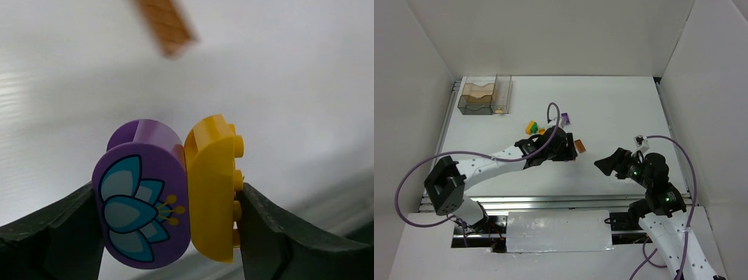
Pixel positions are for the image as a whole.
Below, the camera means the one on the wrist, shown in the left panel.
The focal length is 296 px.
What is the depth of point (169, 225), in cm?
12.4
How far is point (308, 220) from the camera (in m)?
0.398
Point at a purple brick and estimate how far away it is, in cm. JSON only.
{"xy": [141, 214], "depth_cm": 12.2}
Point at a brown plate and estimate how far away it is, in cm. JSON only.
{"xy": [162, 14], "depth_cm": 25.2}
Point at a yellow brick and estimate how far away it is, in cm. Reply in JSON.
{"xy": [211, 195], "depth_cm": 12.1}
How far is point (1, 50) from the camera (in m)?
0.212
